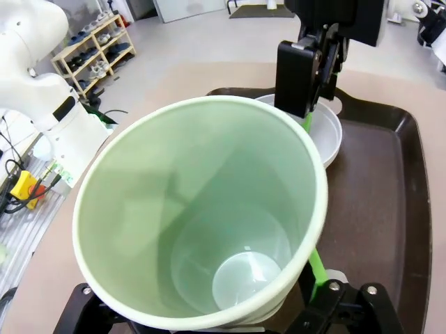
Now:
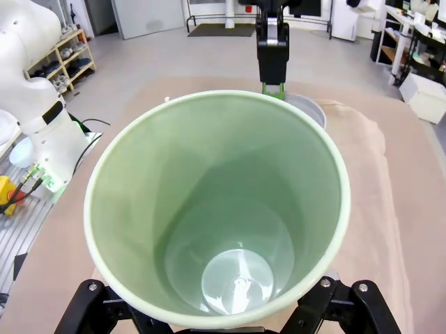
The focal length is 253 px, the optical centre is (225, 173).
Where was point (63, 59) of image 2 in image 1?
[100, 45]
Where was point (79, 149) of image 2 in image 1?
[97, 143]
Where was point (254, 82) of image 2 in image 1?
hidden
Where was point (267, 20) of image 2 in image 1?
out of view
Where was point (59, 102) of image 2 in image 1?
[71, 97]
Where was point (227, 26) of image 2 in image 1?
[269, 7]
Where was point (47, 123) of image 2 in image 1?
[59, 120]
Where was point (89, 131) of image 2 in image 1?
[113, 122]
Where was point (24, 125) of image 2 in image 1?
[37, 123]
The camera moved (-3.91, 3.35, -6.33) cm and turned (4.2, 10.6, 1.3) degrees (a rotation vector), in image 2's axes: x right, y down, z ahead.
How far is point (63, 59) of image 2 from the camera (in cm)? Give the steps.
Same point in image 1: (100, 45)
Lens distortion: too large to triangulate
Depth by eye ≈ 222.6 cm
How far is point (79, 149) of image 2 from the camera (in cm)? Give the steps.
Same point in image 1: (97, 143)
Lens distortion: too large to triangulate
Depth by eye ≈ 52.0 cm
